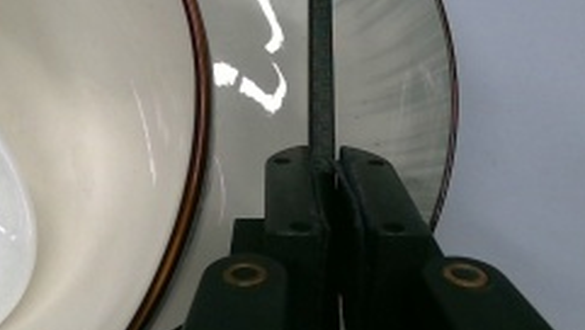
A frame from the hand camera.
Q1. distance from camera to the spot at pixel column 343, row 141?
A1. The camera is separated from the spot at pixel column 343, row 141 by 5.2 inches.

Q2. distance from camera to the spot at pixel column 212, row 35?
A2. The camera is separated from the spot at pixel column 212, row 35 by 5.7 inches.

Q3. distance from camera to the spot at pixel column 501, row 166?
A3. The camera is separated from the spot at pixel column 501, row 166 by 5.9 inches.

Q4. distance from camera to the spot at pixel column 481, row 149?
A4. The camera is separated from the spot at pixel column 481, row 149 by 6.0 inches.

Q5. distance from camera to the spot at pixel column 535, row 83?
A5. The camera is separated from the spot at pixel column 535, row 83 by 6.2 inches.

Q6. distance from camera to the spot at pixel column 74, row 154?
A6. The camera is separated from the spot at pixel column 74, row 154 by 4.8 inches.

